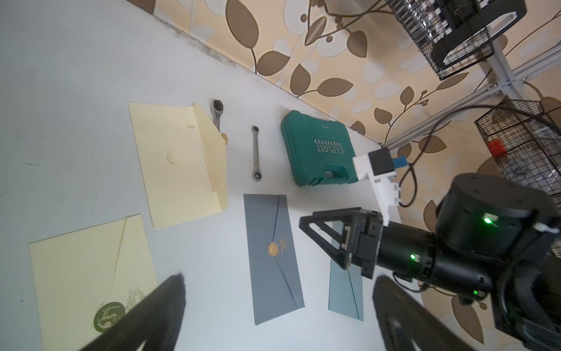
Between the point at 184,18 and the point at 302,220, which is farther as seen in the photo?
the point at 184,18

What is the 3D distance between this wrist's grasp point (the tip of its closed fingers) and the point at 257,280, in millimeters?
301

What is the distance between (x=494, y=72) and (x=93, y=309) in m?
1.050

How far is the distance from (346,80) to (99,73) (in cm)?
62.3

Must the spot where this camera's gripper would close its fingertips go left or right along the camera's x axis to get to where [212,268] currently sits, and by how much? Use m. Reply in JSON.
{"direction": "left", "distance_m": 0.113}

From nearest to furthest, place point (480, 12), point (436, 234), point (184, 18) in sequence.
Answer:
point (436, 234)
point (480, 12)
point (184, 18)

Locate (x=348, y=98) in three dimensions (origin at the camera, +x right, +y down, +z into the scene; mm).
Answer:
(244, -255, 700)

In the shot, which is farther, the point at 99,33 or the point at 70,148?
the point at 99,33

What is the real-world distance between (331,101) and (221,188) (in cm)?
51.8

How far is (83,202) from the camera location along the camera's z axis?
0.273 meters

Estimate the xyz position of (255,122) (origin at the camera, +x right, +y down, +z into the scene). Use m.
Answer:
(-0.063, -0.128, 0.509)

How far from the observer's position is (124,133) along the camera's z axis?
1.094 feet

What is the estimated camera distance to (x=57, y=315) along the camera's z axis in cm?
22.5

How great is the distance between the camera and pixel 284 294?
38.0 cm

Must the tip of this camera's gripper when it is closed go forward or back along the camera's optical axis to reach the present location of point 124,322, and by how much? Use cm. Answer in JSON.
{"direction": "back", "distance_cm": 2.9}

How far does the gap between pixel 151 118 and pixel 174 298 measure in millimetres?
374

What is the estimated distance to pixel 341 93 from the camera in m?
0.680

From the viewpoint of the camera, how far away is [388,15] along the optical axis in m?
0.485

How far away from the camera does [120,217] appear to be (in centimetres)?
28.9

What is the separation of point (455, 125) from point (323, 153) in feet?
1.936

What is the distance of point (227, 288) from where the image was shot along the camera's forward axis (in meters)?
0.330

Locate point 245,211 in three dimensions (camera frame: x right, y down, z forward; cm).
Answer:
(-7.0, 7.0, 40.1)

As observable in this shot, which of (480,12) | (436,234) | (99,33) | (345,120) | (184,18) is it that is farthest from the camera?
(345,120)

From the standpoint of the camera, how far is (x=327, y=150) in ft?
1.793

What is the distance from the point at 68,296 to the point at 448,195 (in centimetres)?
45.1

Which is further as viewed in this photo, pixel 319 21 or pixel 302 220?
pixel 319 21

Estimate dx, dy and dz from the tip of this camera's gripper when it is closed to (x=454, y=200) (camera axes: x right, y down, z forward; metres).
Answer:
(0.177, -0.027, 0.103)
